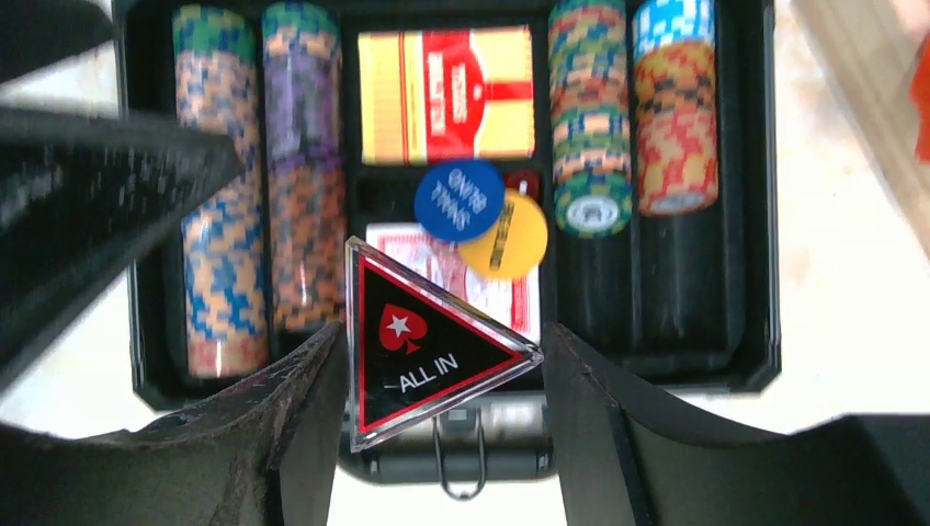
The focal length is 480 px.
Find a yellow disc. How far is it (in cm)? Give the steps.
Position in the image: (505, 252)
Endpoints: (480, 275), (539, 208)
Size in the image = sqrt((539 - 480)**2 + (275 - 208)**2) = 89 px
Real size ~ 4.7 cm
Depth = focal length * real size / size in the image = 480 * 4.7 / 89 = 25.3 cm
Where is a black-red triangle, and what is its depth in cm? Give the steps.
Position in the image: (415, 373)
Endpoints: (365, 433), (444, 306)
Size in the image = sqrt((444 - 365)**2 + (433 - 306)**2) = 150 px
Real size ~ 4.6 cm
Depth = focal length * real size / size in the image = 480 * 4.6 / 150 = 14.7 cm
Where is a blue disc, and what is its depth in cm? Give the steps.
Position in the image: (460, 192)
Endpoints: (415, 201), (503, 201)
Size in the image = 503 - 415 = 88 px
Real size ~ 4.7 cm
Depth = focal length * real size / size in the image = 480 * 4.7 / 88 = 25.6 cm
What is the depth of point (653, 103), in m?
0.239
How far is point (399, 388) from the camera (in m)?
0.141
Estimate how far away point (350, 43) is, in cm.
24.9
